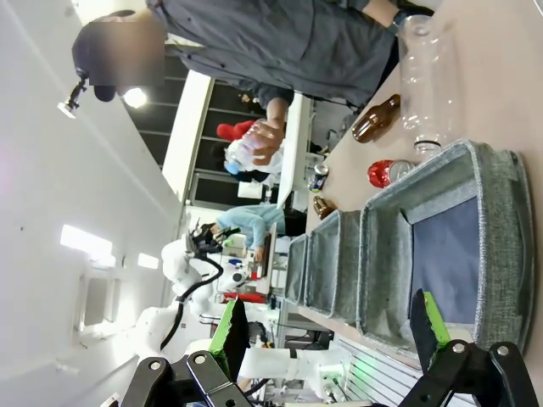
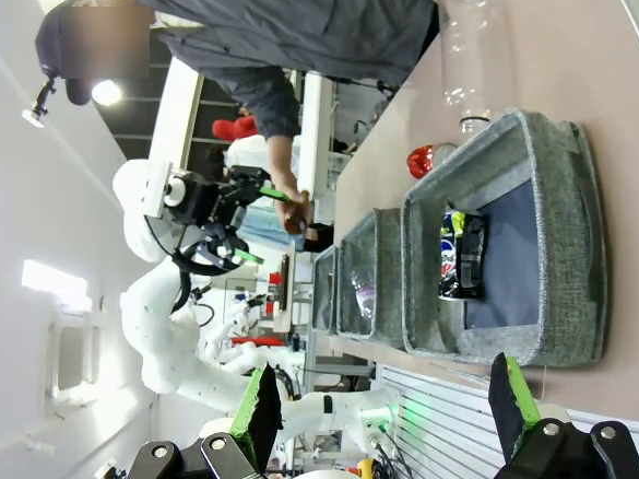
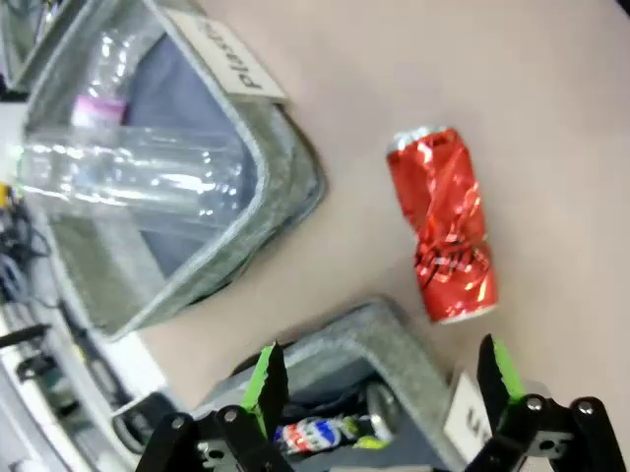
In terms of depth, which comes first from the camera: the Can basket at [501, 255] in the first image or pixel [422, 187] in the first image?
The Can basket at [501, 255] in the first image.

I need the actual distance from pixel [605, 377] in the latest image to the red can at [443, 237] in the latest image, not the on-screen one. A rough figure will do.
207 millimeters.

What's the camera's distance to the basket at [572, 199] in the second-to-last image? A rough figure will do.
283 millimeters.

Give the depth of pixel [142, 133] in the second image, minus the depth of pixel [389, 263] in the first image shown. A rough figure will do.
4749 millimeters.

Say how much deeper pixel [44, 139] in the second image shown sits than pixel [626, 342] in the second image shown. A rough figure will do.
1948 millimeters.

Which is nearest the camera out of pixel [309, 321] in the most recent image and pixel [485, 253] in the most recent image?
Pixel [485, 253] in the most recent image.

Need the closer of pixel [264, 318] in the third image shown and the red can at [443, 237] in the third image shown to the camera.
The red can at [443, 237] in the third image shown.

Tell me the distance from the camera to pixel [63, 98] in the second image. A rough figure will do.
2386 millimeters.

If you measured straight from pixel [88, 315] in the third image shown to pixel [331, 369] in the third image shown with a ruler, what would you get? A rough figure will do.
215 millimeters.

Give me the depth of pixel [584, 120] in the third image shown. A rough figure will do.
203 millimeters.

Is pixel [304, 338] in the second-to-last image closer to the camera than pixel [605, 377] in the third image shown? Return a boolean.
False

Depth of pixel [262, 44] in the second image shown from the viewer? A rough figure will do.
717 millimeters.

